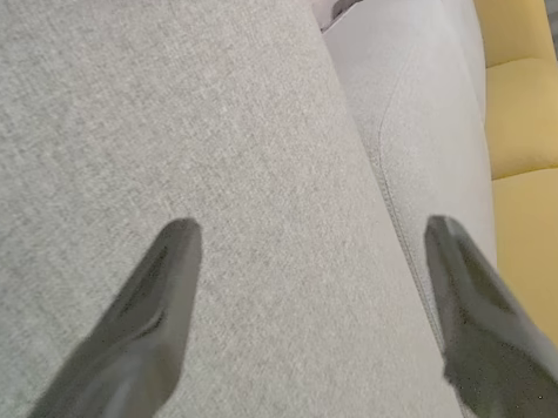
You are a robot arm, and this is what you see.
Question: Compare the depth of the point at x=98, y=42 and the point at x=271, y=264. Which is farther?
Answer: the point at x=271, y=264

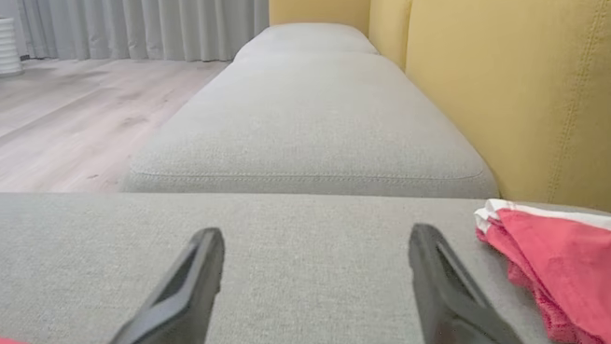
Question: Compare the depth of the point at x=365, y=51 and the yellow backrest at x=598, y=56. Which is farther?
Answer: the point at x=365, y=51

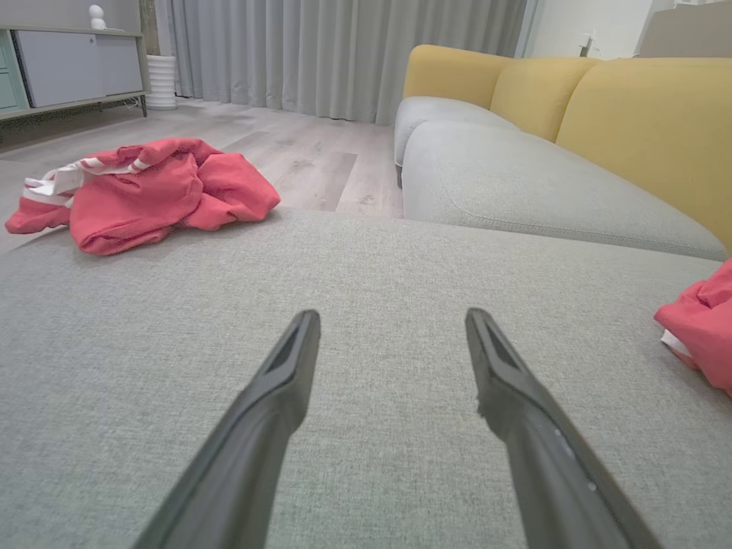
Question: Compare the depth of the point at x=363, y=133 and the point at x=201, y=345. Which is farther?
Answer: the point at x=363, y=133

